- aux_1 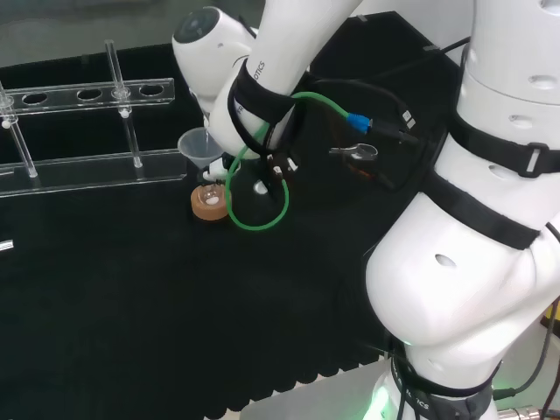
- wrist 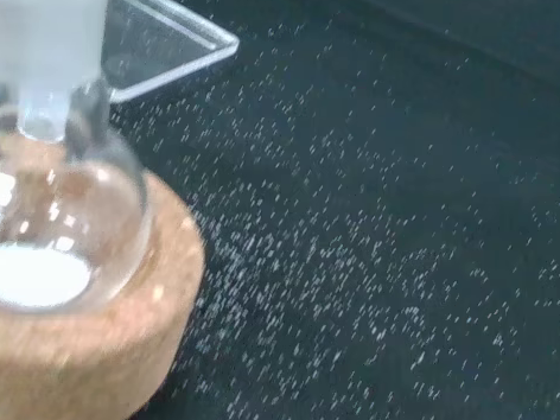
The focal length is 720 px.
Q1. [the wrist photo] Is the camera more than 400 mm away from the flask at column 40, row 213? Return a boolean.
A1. False

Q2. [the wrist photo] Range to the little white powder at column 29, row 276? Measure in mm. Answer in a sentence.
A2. The photo places the little white powder at column 29, row 276 at a depth of 152 mm.

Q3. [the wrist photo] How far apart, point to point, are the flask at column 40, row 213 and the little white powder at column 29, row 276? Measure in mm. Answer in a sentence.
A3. The distance from the flask at column 40, row 213 to the little white powder at column 29, row 276 is 13 mm.

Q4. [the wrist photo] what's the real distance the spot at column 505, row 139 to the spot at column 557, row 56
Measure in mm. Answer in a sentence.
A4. The actual distance between the spot at column 505, row 139 and the spot at column 557, row 56 is close to 192 mm.

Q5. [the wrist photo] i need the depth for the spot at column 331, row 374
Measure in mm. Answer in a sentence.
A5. Along the camera's viewing axis, the spot at column 331, row 374 is 201 mm out.

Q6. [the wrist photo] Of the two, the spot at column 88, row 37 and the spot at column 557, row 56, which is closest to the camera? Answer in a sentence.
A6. Looking at the spot at column 88, row 37 and the spot at column 557, row 56, the camera sits closer to the spot at column 88, row 37.

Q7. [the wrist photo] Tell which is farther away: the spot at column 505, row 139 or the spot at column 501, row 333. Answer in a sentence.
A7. Given the spot at column 505, row 139 and the spot at column 501, row 333, the farther one from the lens is the spot at column 505, row 139.

